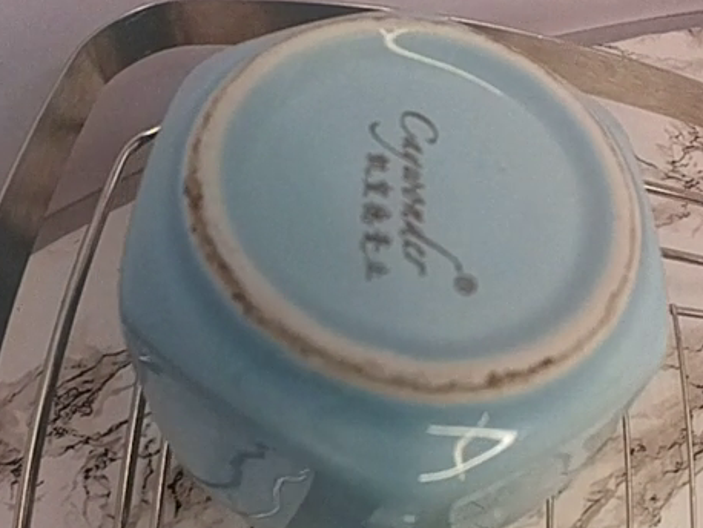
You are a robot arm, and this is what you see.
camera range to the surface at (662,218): 228 millimetres
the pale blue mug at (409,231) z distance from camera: 47 millimetres
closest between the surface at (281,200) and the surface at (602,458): the surface at (281,200)
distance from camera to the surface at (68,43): 160 millimetres
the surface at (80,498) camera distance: 152 millimetres
